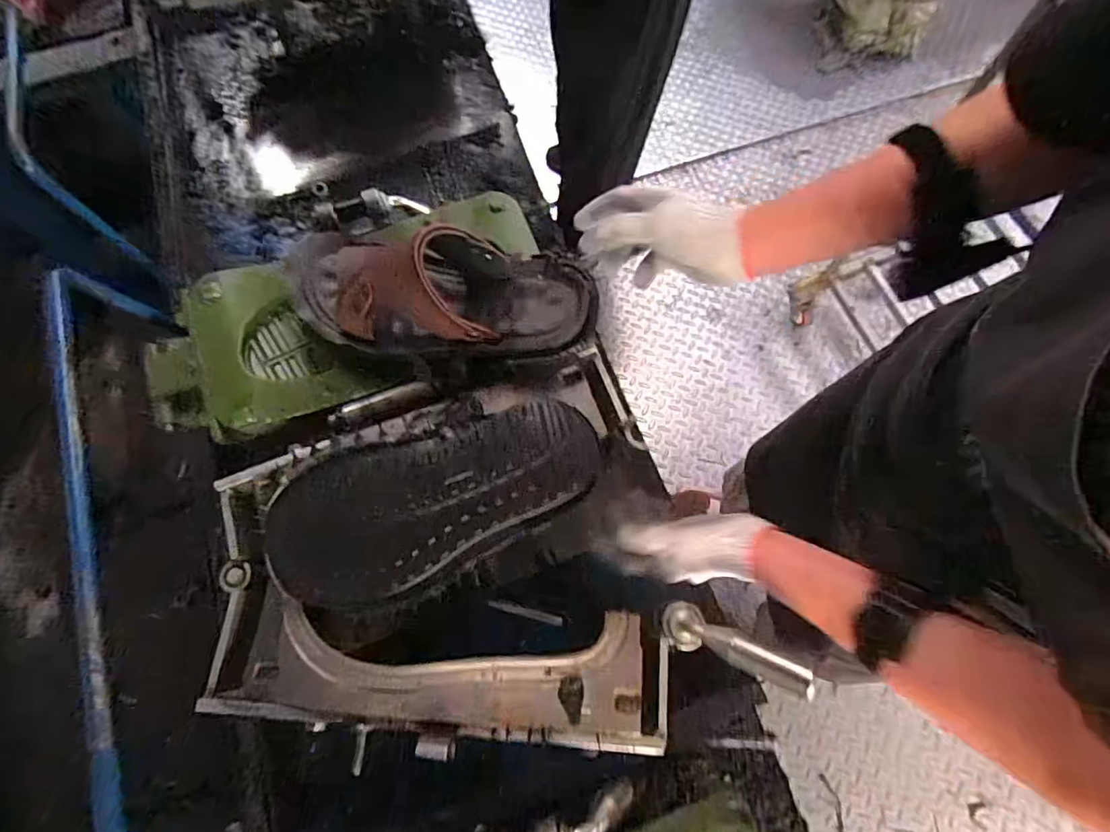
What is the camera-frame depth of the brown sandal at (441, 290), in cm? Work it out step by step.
Edges: (293, 290), (596, 290)
Real size parallel to the image plane ~ 26.7 cm
Size in the image = 596 - 293 = 303 px
Focal length ~ 530 px
Depth = focal length * real size / size in the image = 530 * 26.7 / 303 = 46.7 cm
